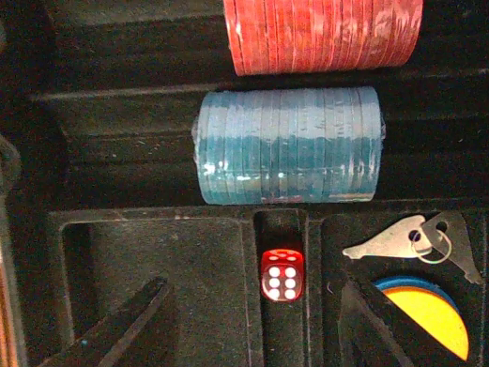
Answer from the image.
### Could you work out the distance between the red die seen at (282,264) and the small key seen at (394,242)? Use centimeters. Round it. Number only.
5

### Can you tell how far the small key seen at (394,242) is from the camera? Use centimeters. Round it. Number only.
15

